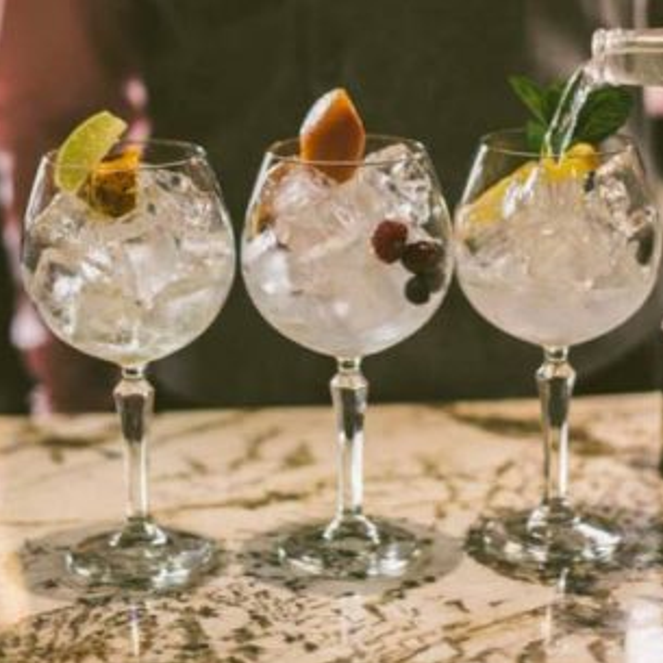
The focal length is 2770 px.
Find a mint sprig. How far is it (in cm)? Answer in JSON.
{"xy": [588, 120], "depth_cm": 128.7}
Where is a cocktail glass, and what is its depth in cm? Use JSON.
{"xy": [131, 320], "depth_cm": 127.5}
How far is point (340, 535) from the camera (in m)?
1.32
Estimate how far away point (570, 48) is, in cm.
178.5
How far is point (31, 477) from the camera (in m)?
1.41
